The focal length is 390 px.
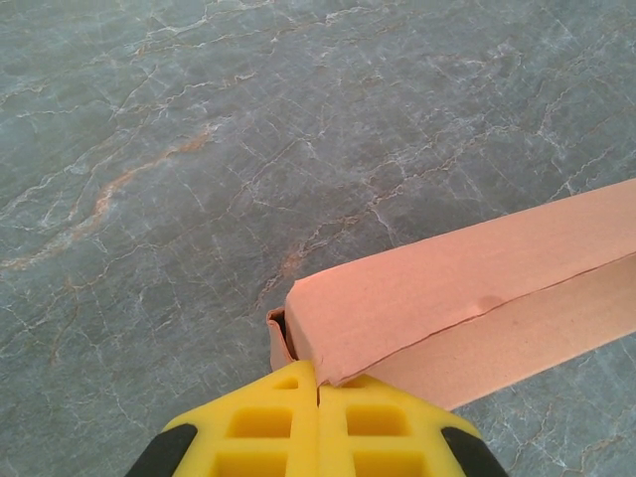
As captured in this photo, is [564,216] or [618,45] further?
[618,45]

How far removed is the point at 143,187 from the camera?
0.229m

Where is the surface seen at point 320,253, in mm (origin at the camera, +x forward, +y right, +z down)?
(224, 4, 8)

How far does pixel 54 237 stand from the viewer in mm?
211

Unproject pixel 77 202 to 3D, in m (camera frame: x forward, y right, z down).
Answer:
(0.220, -0.134, -0.021)

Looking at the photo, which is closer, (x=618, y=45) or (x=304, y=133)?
(x=304, y=133)

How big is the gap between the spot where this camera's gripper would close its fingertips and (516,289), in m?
0.053

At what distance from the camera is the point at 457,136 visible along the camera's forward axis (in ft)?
0.889

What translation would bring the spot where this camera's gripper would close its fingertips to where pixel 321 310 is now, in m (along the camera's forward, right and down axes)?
(0.002, 0.001, -0.017)

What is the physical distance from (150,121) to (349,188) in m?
0.133

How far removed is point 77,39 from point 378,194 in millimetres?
234

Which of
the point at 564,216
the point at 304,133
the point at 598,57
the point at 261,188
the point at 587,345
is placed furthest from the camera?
the point at 598,57

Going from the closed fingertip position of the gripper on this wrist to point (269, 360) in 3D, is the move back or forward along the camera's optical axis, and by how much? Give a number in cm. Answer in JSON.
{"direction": "forward", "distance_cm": 10.4}

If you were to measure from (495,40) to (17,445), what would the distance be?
1.330 feet

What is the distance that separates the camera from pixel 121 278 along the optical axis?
0.676 ft

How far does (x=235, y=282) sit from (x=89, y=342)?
76mm

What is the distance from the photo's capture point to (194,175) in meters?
0.236

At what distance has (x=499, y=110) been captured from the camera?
11.25 inches

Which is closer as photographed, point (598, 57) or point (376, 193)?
point (376, 193)

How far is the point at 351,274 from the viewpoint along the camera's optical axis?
0.342 feet

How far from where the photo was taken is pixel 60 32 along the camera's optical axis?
0.886 feet

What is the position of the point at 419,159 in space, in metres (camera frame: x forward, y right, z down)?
(0.259, 0.071, -0.053)

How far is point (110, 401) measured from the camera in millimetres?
182

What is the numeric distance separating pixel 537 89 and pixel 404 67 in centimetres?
10.5

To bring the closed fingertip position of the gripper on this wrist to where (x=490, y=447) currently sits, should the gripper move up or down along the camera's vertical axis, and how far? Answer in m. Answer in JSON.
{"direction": "down", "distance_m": 0.069}

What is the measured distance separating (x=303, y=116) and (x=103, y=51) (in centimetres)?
14.6

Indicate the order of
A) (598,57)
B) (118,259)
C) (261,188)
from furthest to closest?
1. (598,57)
2. (261,188)
3. (118,259)
